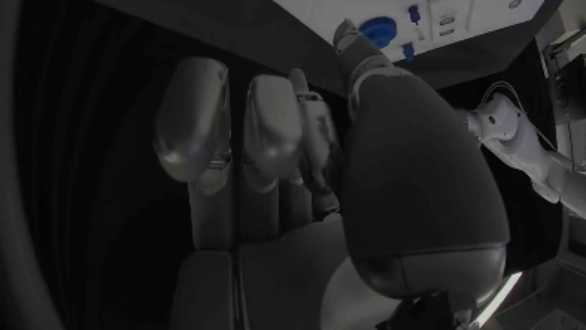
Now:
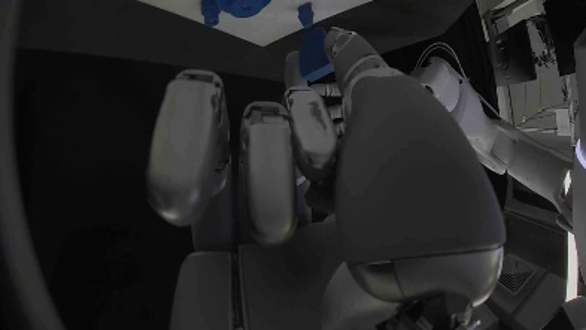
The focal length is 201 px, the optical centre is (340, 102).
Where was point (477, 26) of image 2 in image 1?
[537, 63]
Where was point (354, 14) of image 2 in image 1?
[440, 52]
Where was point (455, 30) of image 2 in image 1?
[516, 69]
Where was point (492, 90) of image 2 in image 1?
[552, 128]
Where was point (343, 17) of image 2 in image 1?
[433, 54]
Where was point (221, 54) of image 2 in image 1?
[333, 74]
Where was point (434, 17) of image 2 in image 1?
[498, 56]
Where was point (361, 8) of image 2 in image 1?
[445, 48]
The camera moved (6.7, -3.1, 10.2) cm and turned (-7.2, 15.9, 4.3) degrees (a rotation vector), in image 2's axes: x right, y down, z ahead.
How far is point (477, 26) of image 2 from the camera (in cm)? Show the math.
In image 1: (537, 63)
Lens distortion: too large to triangulate
Estimated depth: about 130.9 cm
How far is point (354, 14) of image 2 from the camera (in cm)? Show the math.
In image 1: (440, 52)
Lens distortion: too large to triangulate
Estimated depth: about 34.5 cm
